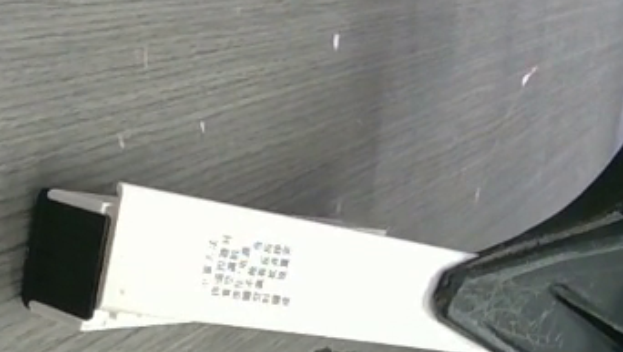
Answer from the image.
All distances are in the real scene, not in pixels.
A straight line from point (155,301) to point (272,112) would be 0.101 m long.
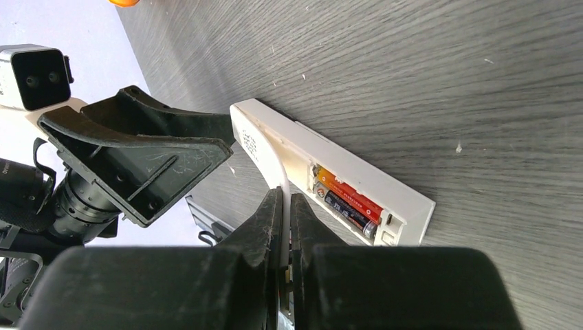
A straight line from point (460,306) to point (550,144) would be 0.088 m long.
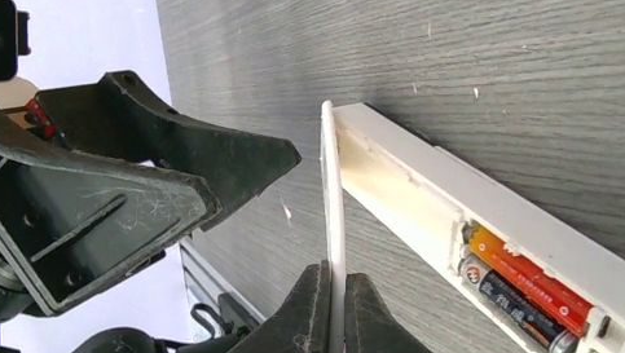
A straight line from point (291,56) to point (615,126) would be 0.205 m long.
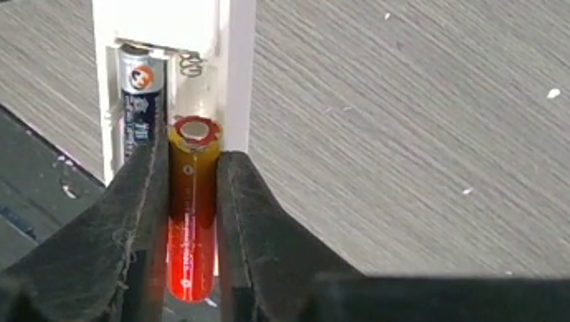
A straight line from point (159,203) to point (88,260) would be 0.031 m long.
